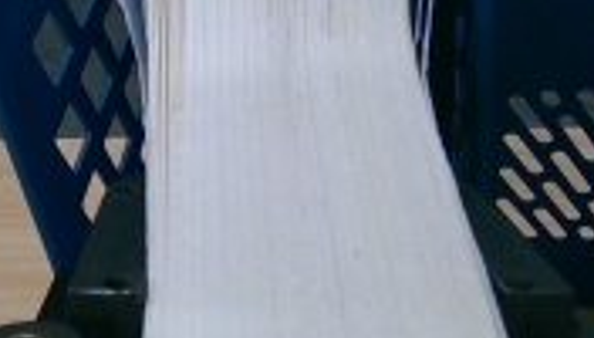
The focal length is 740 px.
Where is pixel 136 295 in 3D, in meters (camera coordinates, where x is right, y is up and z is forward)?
(-0.017, -0.014, 0.078)

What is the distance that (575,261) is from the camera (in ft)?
1.021

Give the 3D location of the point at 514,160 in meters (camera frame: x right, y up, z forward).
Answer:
(0.076, 0.003, 0.267)

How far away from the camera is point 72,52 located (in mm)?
155

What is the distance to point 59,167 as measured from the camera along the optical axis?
5.84 inches

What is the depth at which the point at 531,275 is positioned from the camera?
0.272 ft

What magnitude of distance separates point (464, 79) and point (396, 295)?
0.032 m

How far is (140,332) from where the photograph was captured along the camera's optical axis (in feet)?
0.256

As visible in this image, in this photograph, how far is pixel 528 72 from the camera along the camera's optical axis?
0.232 metres

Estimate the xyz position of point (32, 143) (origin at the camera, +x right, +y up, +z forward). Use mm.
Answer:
(-52, 5, 138)

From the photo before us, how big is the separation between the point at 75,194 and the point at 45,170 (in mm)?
13

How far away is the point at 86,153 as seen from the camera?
161 mm

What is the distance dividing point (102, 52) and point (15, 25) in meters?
0.039

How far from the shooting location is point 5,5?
12.9cm

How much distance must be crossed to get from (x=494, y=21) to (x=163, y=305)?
2.45 inches

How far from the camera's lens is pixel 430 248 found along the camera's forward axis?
0.083 meters
